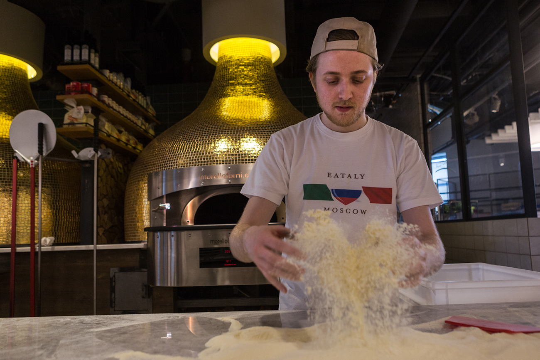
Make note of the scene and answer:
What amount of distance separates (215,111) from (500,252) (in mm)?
2013

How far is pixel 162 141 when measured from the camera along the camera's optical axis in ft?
8.32

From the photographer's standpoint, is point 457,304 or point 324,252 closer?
point 324,252

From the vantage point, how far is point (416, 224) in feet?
3.37

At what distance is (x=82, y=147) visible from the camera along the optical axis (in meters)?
2.65

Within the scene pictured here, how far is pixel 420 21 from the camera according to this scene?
3.60 meters

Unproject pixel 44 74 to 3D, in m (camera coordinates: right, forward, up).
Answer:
(-2.07, 3.71, 0.97)

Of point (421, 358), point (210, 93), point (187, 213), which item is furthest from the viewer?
point (210, 93)

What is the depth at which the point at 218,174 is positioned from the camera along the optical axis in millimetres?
2232

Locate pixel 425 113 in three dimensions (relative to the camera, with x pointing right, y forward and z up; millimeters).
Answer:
(1800, 4703, 774)

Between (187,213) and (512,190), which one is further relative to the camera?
(512,190)

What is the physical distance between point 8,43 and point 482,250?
3597 mm

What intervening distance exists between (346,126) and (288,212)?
28 centimetres

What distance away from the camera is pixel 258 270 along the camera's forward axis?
211cm

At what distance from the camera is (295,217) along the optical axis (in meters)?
1.09

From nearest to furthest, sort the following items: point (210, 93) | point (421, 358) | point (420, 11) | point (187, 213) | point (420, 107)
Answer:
1. point (421, 358)
2. point (187, 213)
3. point (210, 93)
4. point (420, 11)
5. point (420, 107)

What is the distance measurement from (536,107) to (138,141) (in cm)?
299

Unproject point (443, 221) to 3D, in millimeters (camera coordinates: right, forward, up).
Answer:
(1799, 4203, -429)

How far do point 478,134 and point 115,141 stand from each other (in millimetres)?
2889

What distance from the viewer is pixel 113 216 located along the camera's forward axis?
9.64 ft

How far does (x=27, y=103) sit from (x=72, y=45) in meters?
0.70

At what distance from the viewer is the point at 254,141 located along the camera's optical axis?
2.32 metres

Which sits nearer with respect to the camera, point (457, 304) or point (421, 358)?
point (421, 358)
